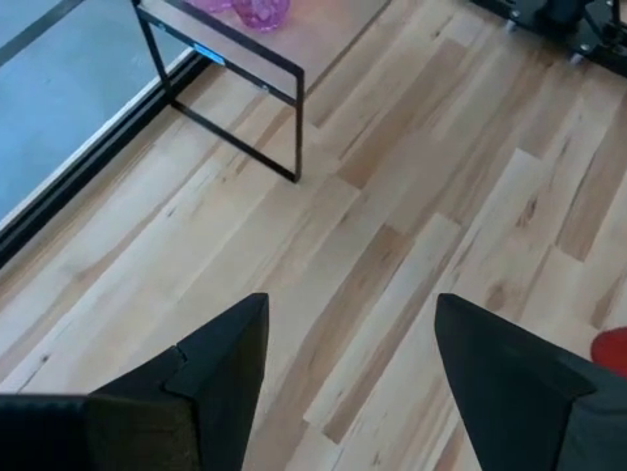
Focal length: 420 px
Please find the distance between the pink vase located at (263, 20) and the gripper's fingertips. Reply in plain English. Distance is 0.371 m.
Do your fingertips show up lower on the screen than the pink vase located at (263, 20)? Yes.
